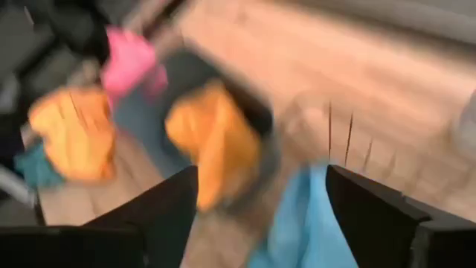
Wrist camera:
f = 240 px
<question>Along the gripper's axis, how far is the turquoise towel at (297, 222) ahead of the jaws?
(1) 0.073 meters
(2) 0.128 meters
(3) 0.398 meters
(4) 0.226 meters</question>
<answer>2</answer>
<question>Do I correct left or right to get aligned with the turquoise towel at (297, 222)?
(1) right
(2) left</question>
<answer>1</answer>
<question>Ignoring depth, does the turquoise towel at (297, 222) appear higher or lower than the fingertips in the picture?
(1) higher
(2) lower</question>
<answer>2</answer>
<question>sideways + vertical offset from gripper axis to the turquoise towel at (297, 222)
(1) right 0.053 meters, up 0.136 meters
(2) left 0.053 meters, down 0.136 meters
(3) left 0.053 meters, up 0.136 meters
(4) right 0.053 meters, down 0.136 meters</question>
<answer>4</answer>
